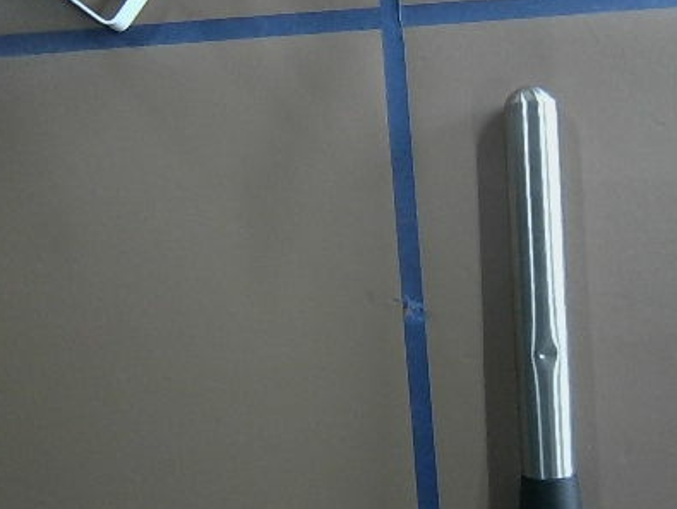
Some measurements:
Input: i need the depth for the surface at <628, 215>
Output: About 357 millimeters.
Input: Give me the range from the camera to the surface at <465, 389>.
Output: About 365 millimeters.
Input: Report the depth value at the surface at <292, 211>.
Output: About 369 millimeters.
